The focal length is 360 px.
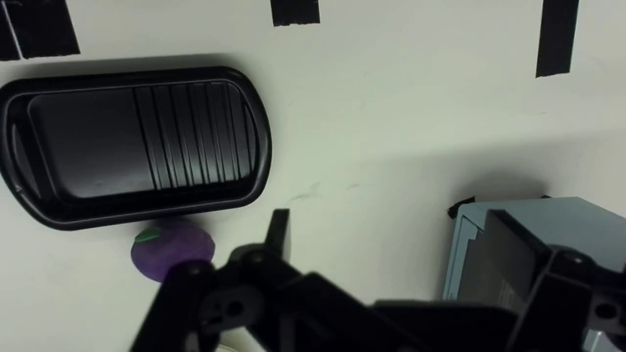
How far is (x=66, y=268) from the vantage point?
414mm

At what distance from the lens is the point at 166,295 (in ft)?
0.320

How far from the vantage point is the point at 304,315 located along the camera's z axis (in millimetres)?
87

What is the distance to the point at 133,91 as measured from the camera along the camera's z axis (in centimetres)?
36.0

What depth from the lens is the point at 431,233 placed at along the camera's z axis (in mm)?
512

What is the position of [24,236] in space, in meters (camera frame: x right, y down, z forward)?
(-0.316, 0.064, 0.390)

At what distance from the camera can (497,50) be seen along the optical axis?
0.435m

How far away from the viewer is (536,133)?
0.490m

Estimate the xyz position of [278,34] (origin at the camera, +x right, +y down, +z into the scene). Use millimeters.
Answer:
(-39, -151, 377)

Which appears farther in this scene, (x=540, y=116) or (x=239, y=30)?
(x=540, y=116)

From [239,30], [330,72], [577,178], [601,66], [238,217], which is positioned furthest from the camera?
[577,178]

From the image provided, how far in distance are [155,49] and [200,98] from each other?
0.062 m

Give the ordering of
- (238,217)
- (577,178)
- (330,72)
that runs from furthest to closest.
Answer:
1. (577,178)
2. (238,217)
3. (330,72)

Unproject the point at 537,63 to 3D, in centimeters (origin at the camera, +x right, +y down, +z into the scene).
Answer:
(28.0, -14.4, 45.3)

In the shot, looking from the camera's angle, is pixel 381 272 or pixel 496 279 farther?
pixel 381 272

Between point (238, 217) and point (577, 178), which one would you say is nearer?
point (238, 217)

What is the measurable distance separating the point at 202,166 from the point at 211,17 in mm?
155

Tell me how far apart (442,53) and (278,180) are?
245 millimetres

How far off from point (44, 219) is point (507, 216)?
1.364 feet

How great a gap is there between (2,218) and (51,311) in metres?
0.127

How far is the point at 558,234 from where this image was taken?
15.44 inches

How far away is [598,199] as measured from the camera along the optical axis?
1.828 ft

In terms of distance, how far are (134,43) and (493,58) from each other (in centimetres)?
40.4
